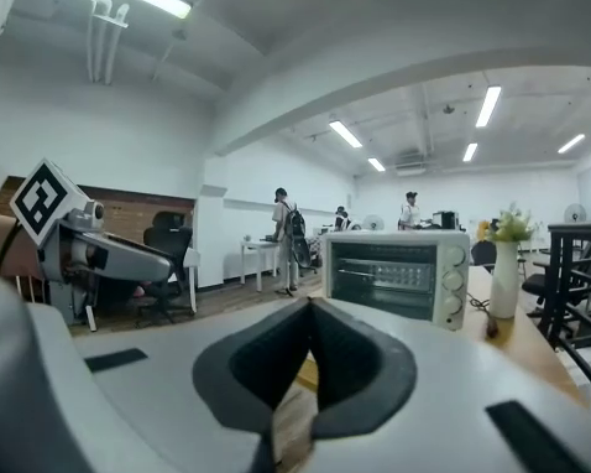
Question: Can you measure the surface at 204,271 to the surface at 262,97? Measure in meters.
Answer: Roughly 2.59 m.

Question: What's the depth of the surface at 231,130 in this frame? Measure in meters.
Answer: Roughly 2.22 m.

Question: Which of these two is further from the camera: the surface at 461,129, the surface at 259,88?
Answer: The surface at 461,129.

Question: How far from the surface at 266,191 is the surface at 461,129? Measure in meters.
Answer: Roughly 4.89 m.

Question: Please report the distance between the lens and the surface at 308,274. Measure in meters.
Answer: Roughly 3.98 m.

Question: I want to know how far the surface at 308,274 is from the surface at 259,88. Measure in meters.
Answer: Roughly 3.44 m.

